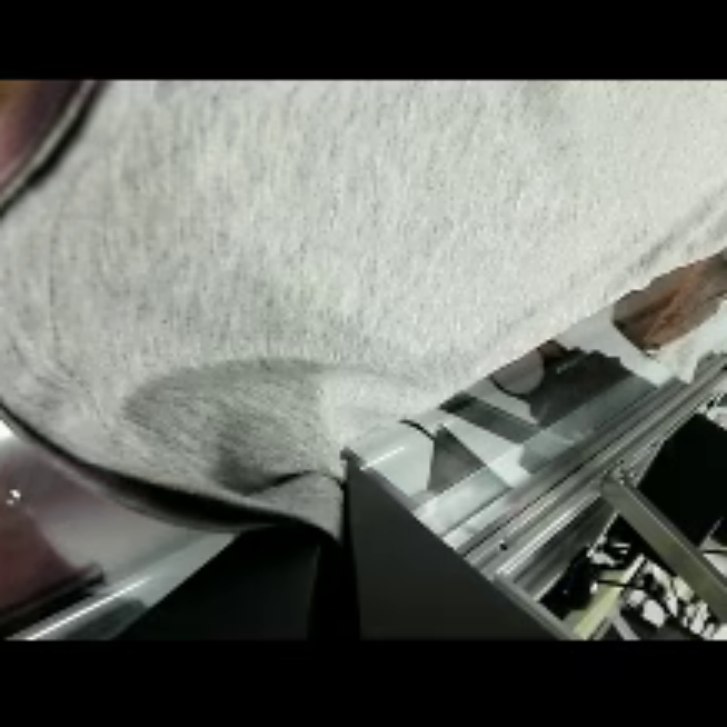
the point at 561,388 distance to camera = 45.2 centimeters
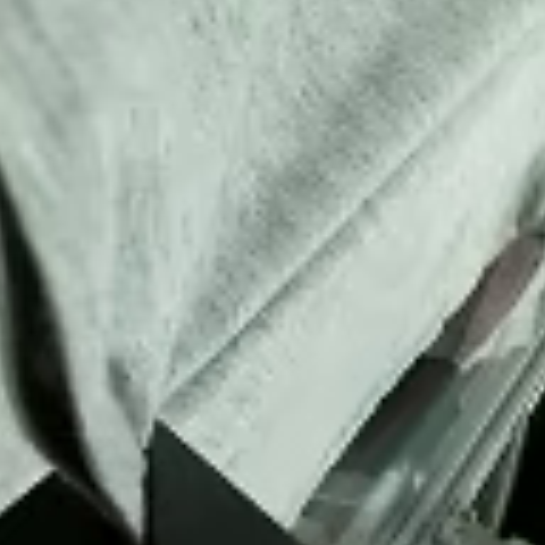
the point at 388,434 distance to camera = 61.3 centimeters
